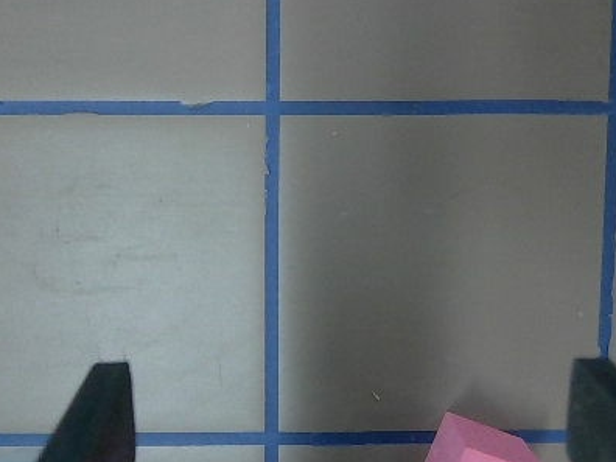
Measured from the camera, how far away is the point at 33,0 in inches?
19.17

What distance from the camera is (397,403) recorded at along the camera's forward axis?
0.532m

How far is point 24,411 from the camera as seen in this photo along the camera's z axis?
1.725 ft

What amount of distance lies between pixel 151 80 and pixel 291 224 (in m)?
0.139

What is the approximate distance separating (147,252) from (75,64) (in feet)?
0.456

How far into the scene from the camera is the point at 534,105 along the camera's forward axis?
0.505m

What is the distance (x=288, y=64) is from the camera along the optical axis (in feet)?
1.632

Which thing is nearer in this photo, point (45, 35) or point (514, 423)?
point (45, 35)

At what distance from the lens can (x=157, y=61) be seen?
0.495 m

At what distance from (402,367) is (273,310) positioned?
0.334 feet

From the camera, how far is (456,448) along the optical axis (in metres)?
0.488

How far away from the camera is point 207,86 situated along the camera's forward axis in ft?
1.633

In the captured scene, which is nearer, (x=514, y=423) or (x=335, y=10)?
(x=335, y=10)

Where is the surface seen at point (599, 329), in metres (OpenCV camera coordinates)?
(0.209, 0.070, 0.528)

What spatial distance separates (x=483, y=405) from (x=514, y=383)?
0.090ft

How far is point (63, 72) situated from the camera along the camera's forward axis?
494 mm

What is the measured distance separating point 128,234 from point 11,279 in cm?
8.9

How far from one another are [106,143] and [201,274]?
113 millimetres

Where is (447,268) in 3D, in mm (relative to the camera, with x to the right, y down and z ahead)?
(99, 26, 520)

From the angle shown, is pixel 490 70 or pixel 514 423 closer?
pixel 490 70

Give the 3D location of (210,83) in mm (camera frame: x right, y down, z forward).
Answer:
(-67, -102, 498)
